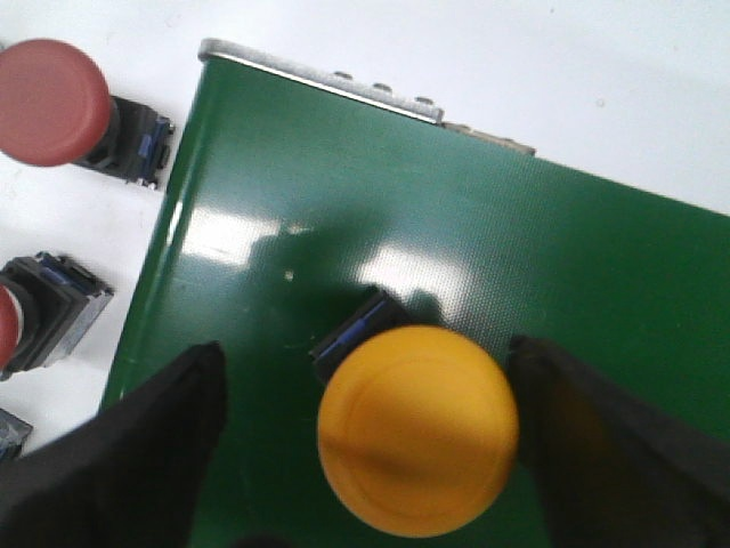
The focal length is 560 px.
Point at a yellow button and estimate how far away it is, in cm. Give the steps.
Location: (419, 429)
Endpoints: (317, 431), (518, 431)
Span in pixels = 518 − 317 = 201 px
Physical span ≈ 3.9 cm
Depth = focal length × physical span ÷ span in pixels = 560 × 3.9 ÷ 201 = 10.9 cm
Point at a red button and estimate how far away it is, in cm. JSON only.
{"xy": [51, 90], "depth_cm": 16.8}
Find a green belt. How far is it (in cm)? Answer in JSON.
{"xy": [343, 184], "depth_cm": 18.0}
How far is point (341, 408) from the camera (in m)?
0.108
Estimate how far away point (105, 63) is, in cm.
24.2
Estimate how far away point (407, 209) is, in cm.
18.1
